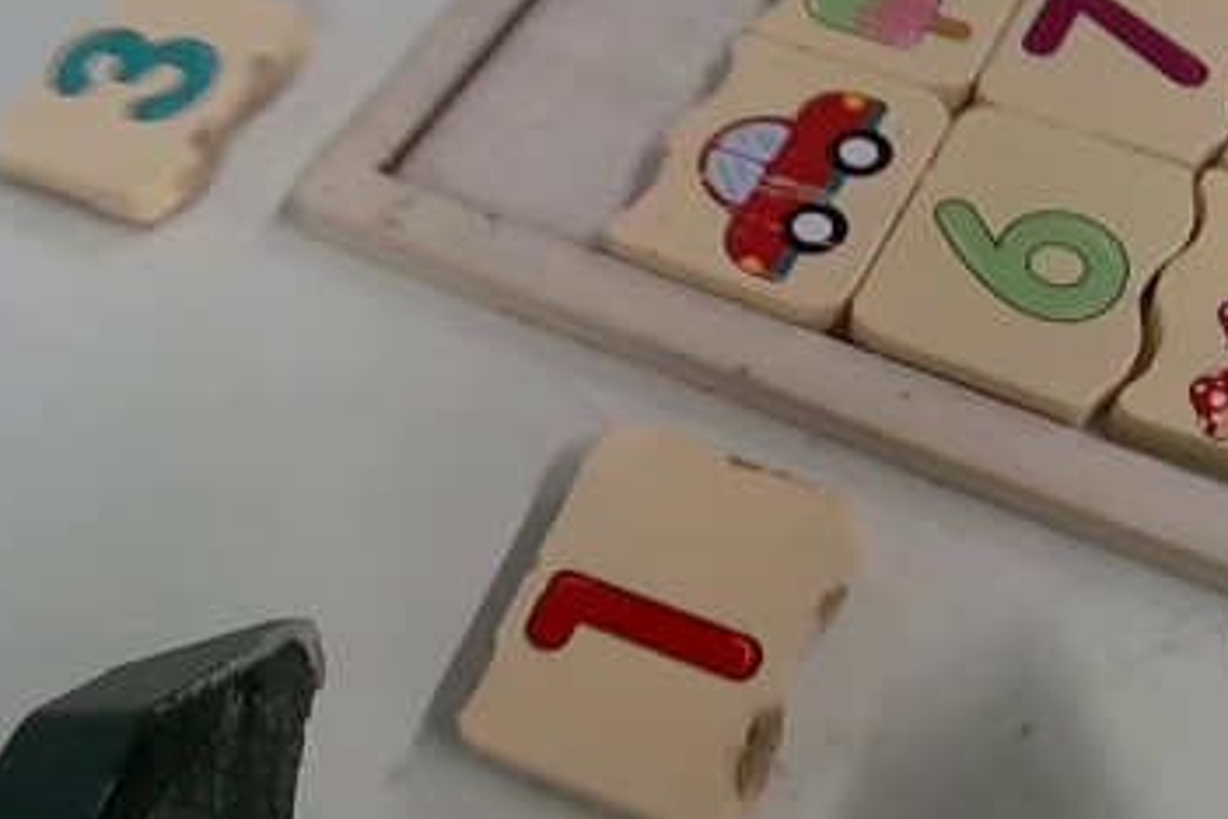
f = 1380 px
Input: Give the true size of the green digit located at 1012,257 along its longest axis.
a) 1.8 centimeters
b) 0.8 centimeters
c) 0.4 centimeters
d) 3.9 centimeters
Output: a
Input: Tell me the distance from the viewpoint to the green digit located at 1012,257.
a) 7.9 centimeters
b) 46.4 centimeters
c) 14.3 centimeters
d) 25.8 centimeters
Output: c
